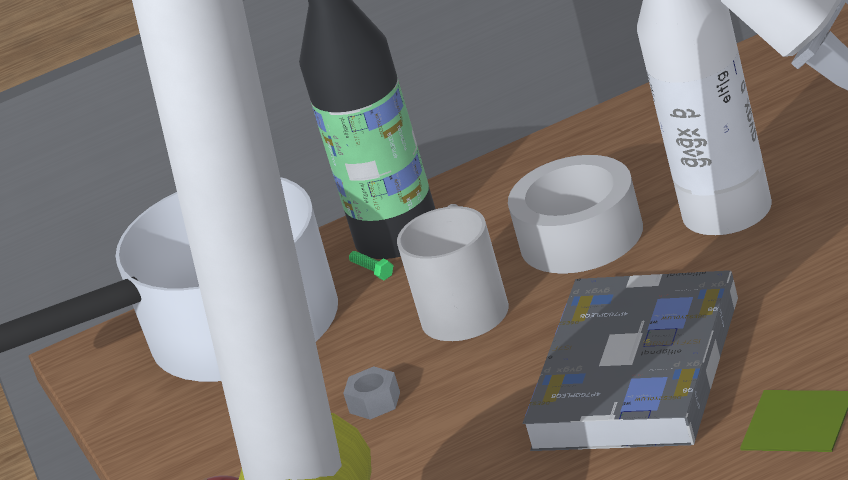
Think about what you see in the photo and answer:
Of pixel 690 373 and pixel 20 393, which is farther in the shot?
pixel 20 393

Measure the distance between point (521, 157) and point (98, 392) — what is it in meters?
0.438

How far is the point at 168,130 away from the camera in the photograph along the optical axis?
2.163 meters

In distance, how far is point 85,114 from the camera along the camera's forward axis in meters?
2.990

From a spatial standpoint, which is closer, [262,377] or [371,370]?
[262,377]

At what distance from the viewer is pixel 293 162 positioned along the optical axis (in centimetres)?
309.5

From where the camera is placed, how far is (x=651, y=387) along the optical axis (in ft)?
8.291

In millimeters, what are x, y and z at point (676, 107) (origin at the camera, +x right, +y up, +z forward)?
(205, 107, 2670)

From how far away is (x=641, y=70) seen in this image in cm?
320.3

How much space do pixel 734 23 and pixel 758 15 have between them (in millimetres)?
1160

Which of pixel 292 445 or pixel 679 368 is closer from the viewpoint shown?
pixel 292 445

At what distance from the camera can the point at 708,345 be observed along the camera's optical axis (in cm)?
255.7

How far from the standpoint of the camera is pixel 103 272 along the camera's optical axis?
3066 mm

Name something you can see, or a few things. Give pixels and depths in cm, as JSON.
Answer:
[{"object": "book", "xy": [632, 362], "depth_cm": 256.1}]

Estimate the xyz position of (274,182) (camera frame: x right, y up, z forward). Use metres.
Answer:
(-0.100, 0.038, 2.195)

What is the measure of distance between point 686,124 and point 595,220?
112mm

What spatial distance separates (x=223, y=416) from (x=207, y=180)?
1.803 ft

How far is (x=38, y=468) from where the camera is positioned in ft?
10.264
